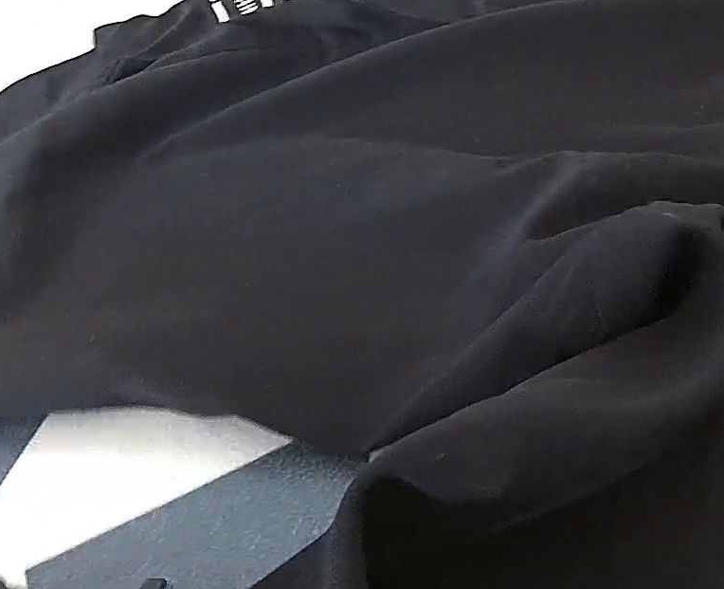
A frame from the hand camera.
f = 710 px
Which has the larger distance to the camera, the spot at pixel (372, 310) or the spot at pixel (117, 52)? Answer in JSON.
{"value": "spot at pixel (117, 52)"}

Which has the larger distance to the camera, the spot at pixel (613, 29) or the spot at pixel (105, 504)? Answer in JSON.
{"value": "spot at pixel (613, 29)"}

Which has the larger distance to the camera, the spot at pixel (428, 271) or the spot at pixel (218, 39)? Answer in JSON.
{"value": "spot at pixel (218, 39)"}

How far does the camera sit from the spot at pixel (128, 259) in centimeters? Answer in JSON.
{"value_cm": 25.0}

